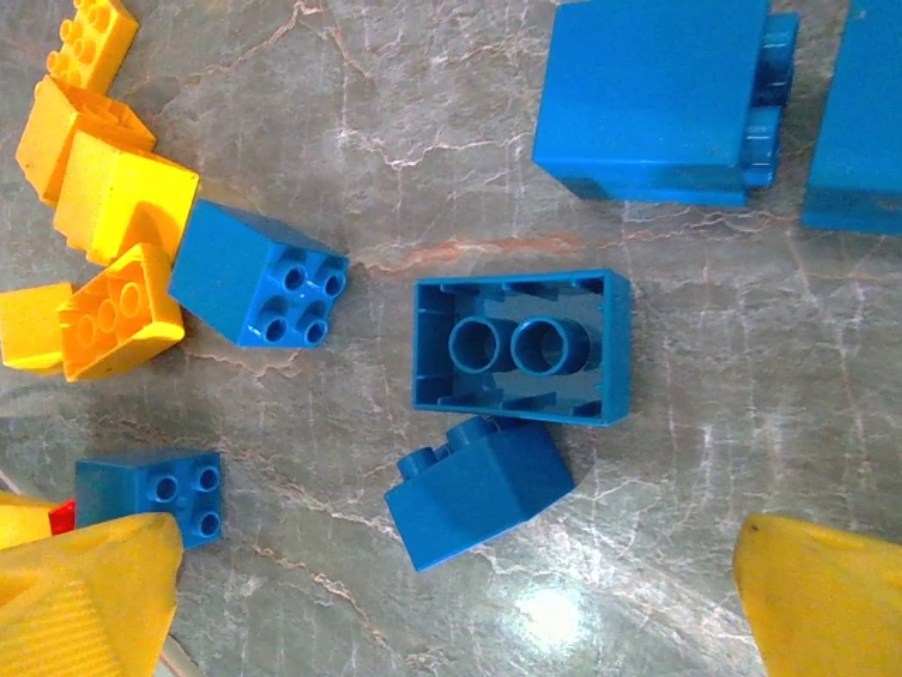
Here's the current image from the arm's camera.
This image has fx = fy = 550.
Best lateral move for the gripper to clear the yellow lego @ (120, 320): right.
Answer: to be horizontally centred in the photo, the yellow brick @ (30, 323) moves right.
